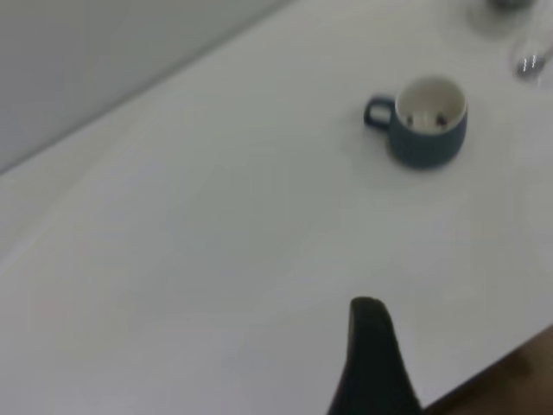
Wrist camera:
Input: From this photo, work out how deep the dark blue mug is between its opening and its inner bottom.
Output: about 72 mm
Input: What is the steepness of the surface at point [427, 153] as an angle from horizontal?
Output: about 87 degrees
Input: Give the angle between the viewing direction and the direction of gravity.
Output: about 25 degrees
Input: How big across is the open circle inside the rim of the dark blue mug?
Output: about 78 mm
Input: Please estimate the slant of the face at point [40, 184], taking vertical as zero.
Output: about 90 degrees
